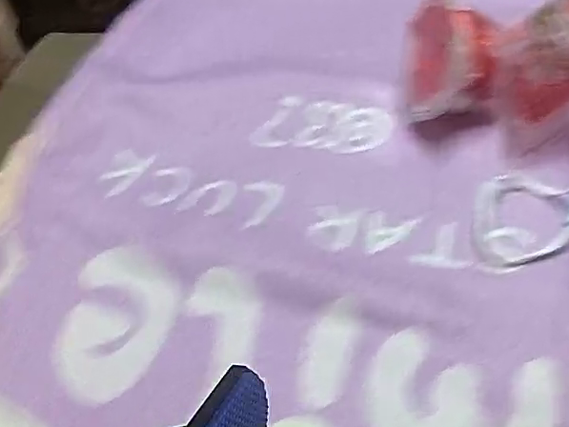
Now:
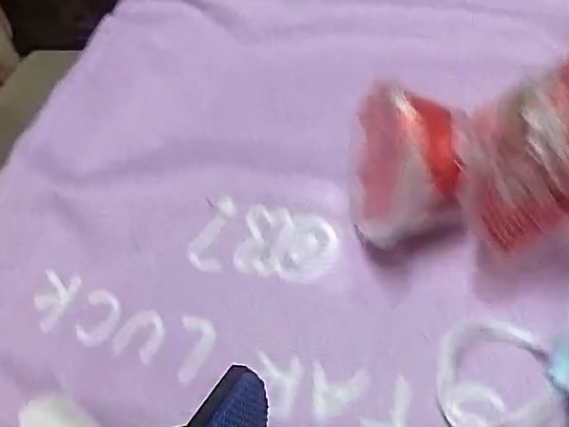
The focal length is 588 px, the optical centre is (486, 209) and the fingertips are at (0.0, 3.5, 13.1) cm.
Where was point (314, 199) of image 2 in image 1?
[367, 96]
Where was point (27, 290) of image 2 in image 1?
[97, 168]
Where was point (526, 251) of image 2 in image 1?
[549, 121]
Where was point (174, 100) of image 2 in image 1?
[238, 25]
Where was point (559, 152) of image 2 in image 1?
out of view
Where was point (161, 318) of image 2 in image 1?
[228, 184]
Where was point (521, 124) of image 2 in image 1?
[543, 26]
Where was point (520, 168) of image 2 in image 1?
[544, 58]
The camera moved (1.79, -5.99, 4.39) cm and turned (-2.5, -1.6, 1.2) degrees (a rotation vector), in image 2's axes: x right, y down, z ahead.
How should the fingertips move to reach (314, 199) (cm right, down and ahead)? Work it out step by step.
In image 1: (367, 96)
Lens distortion: small
With the camera's turn undone = (367, 96) rotated by (2.5, 1.6, -1.2) degrees = (380, 72)
Disparity in y = 72 - 199 = -127 px
Pixels from centre = 72 - 209 = -137 px
Depth = (focal length * move down - pixels from centre * move ahead) / disparity = (588 * (-5.99) - (-137) * 4.39) / (-127) = (-3522.12 - (-601.43)) / (-127) = -2920.69 / (-127) = 23.0 cm
Right of the camera ≈ -7.0 cm
Down from the camera ≈ -0.4 cm
From the fingertips = (right, down, depth) - fingertips = (-7.0, -0.4, 23.0) - (0.0, 3.5, 13.1) = (-7.0, -3.9, 9.9) cm
Between the fingers? no
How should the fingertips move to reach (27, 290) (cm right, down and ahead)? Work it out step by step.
In image 1: (97, 168)
Lens distortion: too large to triangulate
Depth by eye ≈ 19.0 cm
Right of the camera ≈ -19.4 cm
Down from the camera ≈ 3.4 cm
From the fingertips = (right, down, depth) - fingertips = (-19.4, 3.4, 19.0) - (0.0, 3.5, 13.1) = (-19.4, -0.1, 5.9) cm
Between the fingers? no
